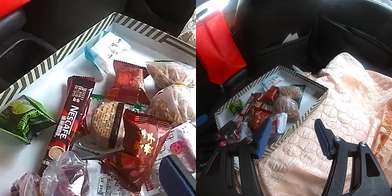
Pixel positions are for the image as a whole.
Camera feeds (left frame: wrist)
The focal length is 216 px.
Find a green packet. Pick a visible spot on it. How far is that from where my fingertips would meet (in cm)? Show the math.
Where the fingertips would meet: at (67, 149), depth ≈ 13.1 cm
Green packet: at (23, 119), depth ≈ 21.8 cm
Forward = object depth - fingertip depth = 21.8 - 13.1 = 8.7 cm
Right of the fingertips ≈ -4.6 cm
Down from the fingertips ≈ -0.7 cm
Straight-line distance = √(forward² + right² + down²) = √(8.7² + (-4.6)² + (-0.7)²) = 9.9 cm
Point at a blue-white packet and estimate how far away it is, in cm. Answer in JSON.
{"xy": [107, 51], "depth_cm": 29.5}
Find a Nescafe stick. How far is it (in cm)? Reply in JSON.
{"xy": [72, 121], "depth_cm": 22.5}
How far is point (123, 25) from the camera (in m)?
0.344
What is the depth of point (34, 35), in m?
0.351
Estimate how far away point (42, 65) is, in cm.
26.9
